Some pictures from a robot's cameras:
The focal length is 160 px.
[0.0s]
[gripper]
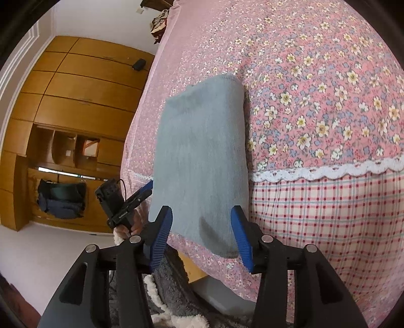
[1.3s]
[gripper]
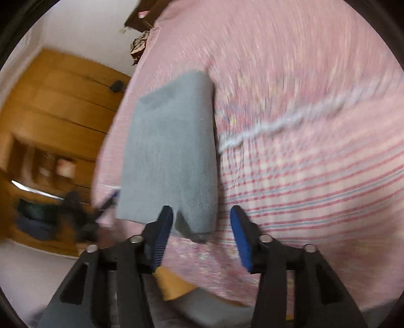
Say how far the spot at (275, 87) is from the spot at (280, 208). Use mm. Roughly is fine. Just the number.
120
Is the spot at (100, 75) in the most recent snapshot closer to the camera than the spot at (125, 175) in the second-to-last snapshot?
No
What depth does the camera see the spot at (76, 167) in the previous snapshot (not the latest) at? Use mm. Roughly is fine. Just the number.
2009
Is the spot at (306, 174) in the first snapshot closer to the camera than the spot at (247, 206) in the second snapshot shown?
Yes
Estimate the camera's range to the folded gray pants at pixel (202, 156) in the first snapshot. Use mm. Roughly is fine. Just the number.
197
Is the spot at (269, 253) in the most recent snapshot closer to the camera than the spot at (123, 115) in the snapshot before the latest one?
Yes
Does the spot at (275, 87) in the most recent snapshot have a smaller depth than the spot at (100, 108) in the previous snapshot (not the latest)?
Yes
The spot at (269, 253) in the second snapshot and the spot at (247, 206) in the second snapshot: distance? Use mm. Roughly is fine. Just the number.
78
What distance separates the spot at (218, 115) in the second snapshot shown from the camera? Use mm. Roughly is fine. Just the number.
181
